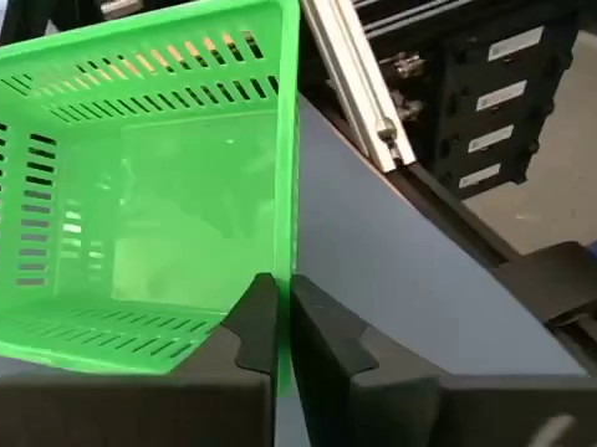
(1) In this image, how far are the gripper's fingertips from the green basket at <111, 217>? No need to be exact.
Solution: 108 mm.
